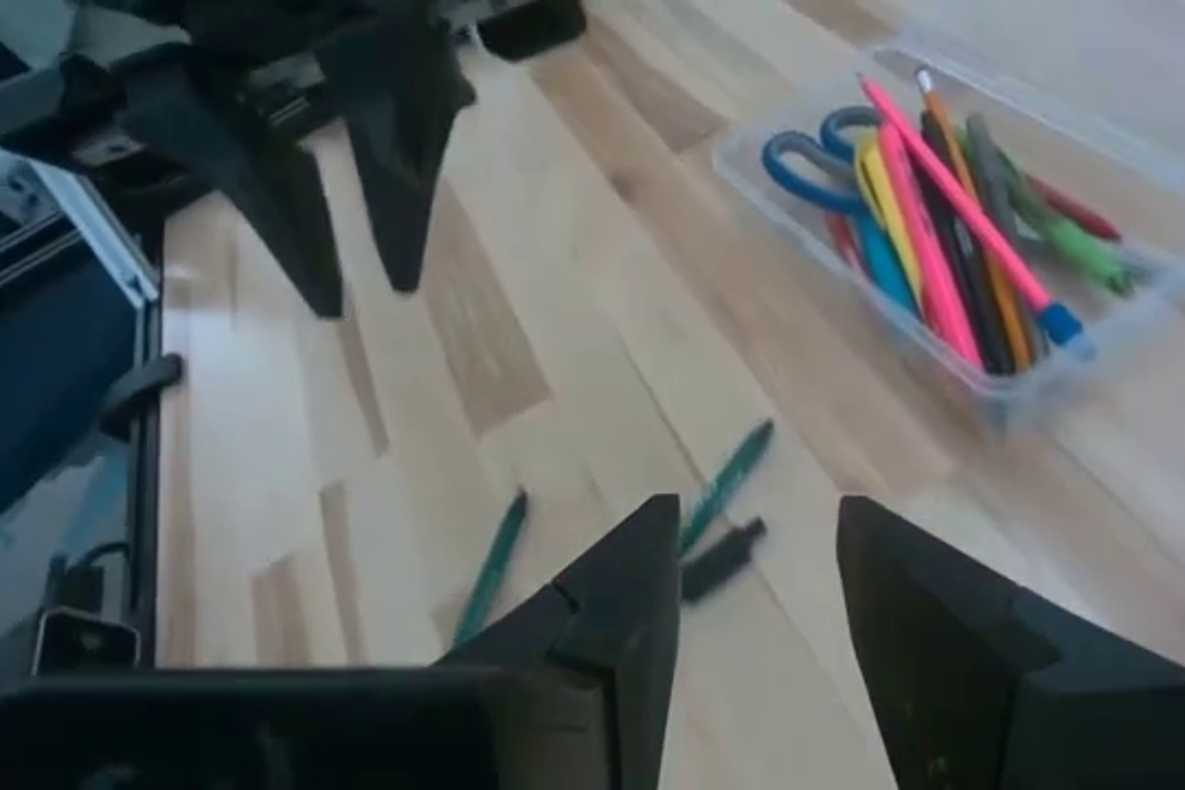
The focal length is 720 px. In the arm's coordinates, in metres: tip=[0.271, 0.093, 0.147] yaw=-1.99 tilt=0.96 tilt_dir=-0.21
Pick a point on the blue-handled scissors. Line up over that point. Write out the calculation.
Blue-handled scissors: at (815, 161)
Where the gripper would land: (863, 709)
Gap right in the image ≈ 0.010 m (measured parallel to the ground, though from here the point appears left of the landing spot)
Gap up in the image ≈ 0.255 m
Image right, in the arm's axes = (cos(yaw), sin(yaw)) = (cos(-1.99), sin(-1.99)) = (-0.407, -0.913)
Image up, in the arm's axes = (-sin(yaw), cos(yaw)) = (0.913, -0.407)
Move = gap right · image right + gap up · image up = 0.010 · (-0.407, -0.913) + 0.255 · (0.913, -0.407) = (0.229, -0.113) m
Target = tip + move = (0.271, 0.093) + (0.229, -0.113) = (0.500, -0.020) m
Distance to move = √(0.229² + (-0.113)²) = 0.255 m
Lined up before the move (within 0.02 m)? 0.255 ≥ 0.02, so no
